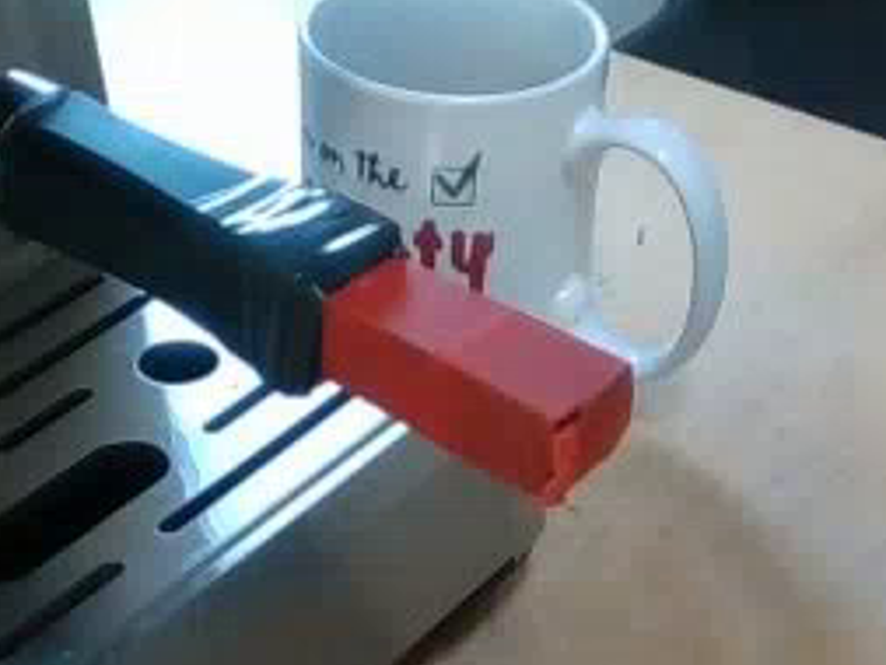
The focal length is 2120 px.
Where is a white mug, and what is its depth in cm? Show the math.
Location: (481, 134)
Edges: (302, 27), (727, 249)
Size in the image = sqrt((727 - 302)**2 + (249 - 27)**2) = 479 px
Actual size ~ 12.5 cm
Distance from the camera = focal length * actual size / size in the image = 2120 * 12.5 / 479 = 55.3 cm
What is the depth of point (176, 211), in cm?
33.7
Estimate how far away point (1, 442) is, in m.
0.461
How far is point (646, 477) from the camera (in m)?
0.557
